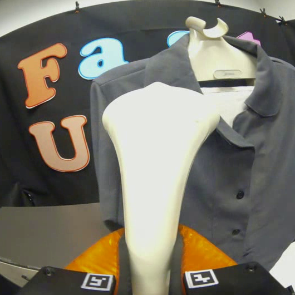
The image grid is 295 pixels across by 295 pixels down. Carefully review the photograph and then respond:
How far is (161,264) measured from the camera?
0.094 meters

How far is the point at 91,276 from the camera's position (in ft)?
0.198

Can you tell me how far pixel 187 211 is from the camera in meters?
0.278

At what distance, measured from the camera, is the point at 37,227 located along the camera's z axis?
43.2cm

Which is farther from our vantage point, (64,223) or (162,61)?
(64,223)

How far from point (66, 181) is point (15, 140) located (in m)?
0.449

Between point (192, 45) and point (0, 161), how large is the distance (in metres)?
1.218

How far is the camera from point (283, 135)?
253 mm

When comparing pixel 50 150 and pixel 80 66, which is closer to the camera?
pixel 80 66

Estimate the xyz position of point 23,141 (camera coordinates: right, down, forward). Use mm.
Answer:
(-765, -51, 935)

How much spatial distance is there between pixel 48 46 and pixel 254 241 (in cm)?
126.7

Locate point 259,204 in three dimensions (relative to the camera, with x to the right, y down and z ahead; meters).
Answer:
(0.206, 0.119, 0.276)

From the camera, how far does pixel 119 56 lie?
2.674ft

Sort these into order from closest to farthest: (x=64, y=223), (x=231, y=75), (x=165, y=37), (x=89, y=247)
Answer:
(x=231, y=75) → (x=89, y=247) → (x=64, y=223) → (x=165, y=37)

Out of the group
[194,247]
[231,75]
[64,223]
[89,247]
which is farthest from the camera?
[64,223]

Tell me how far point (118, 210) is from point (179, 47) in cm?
29.0

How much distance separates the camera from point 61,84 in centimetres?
82.9

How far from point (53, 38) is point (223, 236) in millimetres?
1224

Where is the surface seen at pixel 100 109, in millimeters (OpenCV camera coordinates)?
(-71, -68, 266)

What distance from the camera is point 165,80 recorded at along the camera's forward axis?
248 mm

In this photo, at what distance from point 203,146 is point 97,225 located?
1.240ft

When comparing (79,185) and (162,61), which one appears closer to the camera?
(162,61)

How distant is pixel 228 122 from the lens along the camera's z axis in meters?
0.254
